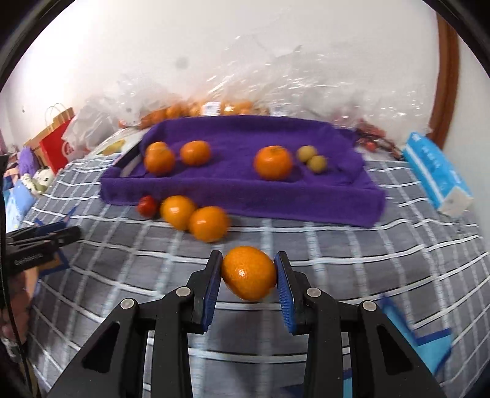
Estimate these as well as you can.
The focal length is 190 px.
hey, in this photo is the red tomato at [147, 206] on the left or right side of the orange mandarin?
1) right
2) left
2) left
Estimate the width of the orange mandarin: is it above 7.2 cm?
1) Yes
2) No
2) No
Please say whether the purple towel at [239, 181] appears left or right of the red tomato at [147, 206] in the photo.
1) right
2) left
1) right
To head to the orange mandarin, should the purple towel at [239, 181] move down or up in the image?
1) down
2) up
1) down
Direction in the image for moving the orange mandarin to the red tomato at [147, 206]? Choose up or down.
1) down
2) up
2) up
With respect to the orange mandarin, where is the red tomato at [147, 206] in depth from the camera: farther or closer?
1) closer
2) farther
2) farther
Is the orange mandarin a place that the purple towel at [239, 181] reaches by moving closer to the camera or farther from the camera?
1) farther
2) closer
2) closer
